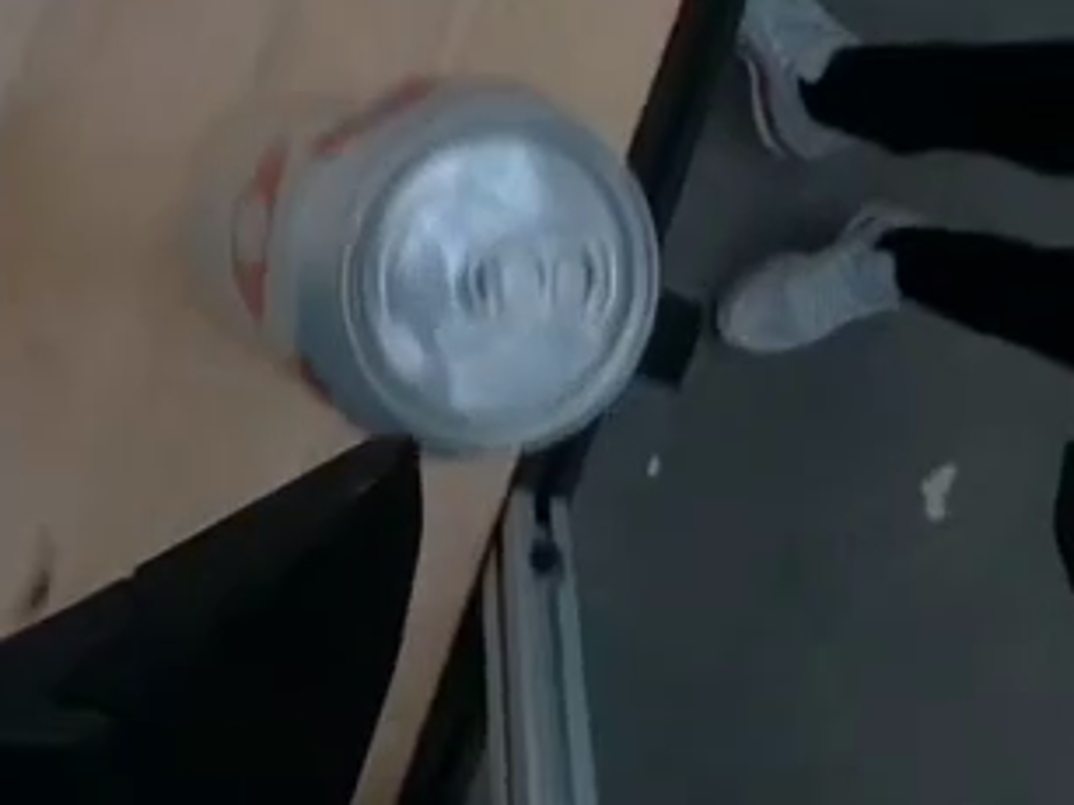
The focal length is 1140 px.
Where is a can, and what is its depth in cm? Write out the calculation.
Pixel: (421, 239)
Edges: (326, 395), (557, 114)
Size in pixels = sqrt((557 - 326)^2 + (395 - 114)^2) = 364 px
Actual size ≈ 5.9 cm
Depth = focal length * actual size / size in pixels = 1140 * 5.9 / 364 = 18.5 cm
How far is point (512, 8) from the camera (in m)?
0.306
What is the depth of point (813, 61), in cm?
125.1
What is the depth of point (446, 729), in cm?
32.1
